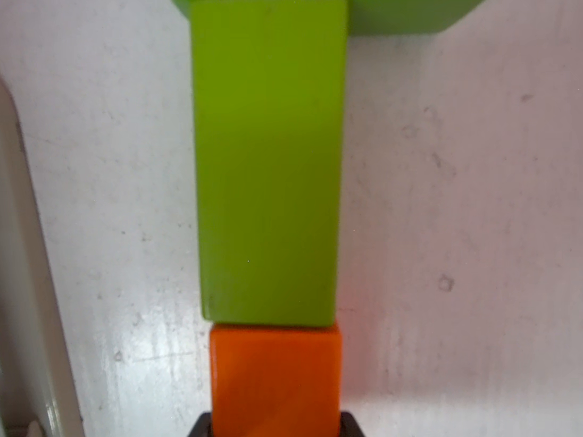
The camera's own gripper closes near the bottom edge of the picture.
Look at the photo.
<question>Where do I need to move, side to side and up and down, to be pointing at the green block located at x=267, y=159? Round it.</question>
<answer>left 0 cm, then up 7 cm</answer>
<question>From the fingertips, how far forward (along the gripper axis) is the green block located at x=267, y=159? Round it.</question>
<answer>1 cm</answer>
<question>How far off is the orange block located at x=276, y=369 from whoever took this picture? Round it.</question>
<answer>8 cm</answer>
